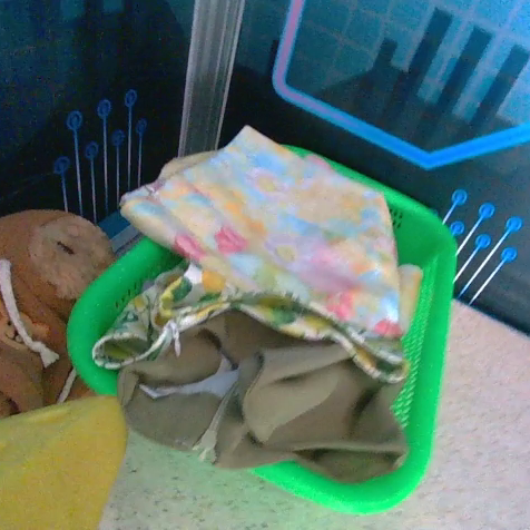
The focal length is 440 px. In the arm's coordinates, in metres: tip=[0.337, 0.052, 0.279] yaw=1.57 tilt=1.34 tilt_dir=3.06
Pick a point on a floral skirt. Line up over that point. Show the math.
Floral skirt: at (164, 313)
Where the gripper would land: below the image
Gap right in the image ≈ -0.063 m
Gap up in the image ≈ 0.132 m
Image right, in the arm's axes = (cos(yaw), sin(yaw)) = (cos(1.57), sin(1.57)) = (0.001, 1.000)
Image up, in the arm's axes = (-sin(yaw), cos(yaw)) = (-1.000, 0.001)
Move = gap right × image right + gap up × image up = -0.063 × (0.001, 1.000) + 0.132 × (-1.000, 0.001) = (-0.132, -0.063) m
Goal = tip + move = (0.337, 0.052) + (-0.132, -0.063) = (0.205, -0.011) m
Length of the move = √((-0.132)² + (-0.063)²) = 0.146 m
Already lined up (within 0.02 m)? 0.146 ≥ 0.02, so no
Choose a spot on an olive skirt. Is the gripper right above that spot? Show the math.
Olive skirt: at (297, 396)
Where the gripper would land: below the image
Gap right in the image ≈ 0.029 m
Gap up in the image ≈ 0.098 m
Image right, in the arm's axes = (cos(yaw), sin(yaw)) = (cos(1.57), sin(1.57)) = (0.001, 1.000)
Image up, in the arm's axes = (-sin(yaw), cos(yaw)) = (-1.000, 0.001)
Move = gap right × image right + gap up × image up = 0.029 × (0.001, 1.000) + 0.098 × (-1.000, 0.001) = (-0.098, 0.029) m
Goal = tip + move = (0.337, 0.052) + (-0.098, 0.029) = (0.239, 0.081) m
Length of the move = √((-0.098)² + 0.029²) = 0.102 m
Lined up (within 0.02 m)? 0.102 ≥ 0.02, so no
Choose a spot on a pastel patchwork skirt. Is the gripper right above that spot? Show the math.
Pastel patchwork skirt: at (286, 235)
Where the gripper would land: below the image
Gap right in the image ≈ 0.010 m
Gap up in the image ≈ 0.281 m
Image right, in the arm's axes = (cos(yaw), sin(yaw)) = (cos(1.57), sin(1.57)) = (0.001, 1.000)
Image up, in the arm's axes = (-sin(yaw), cos(yaw)) = (-1.000, 0.001)
Move = gap right × image right + gap up × image up = 0.010 × (0.001, 1.000) + 0.281 × (-1.000, 0.001) = (-0.281, 0.010) m
Goal = tip + move = (0.337, 0.052) + (-0.281, 0.010) = (0.056, 0.062) m
Length of the move = √((-0.281)² + 0.010²) = 0.281 m
Lined up (within 0.02 m)? 0.281 ≥ 0.02, so no
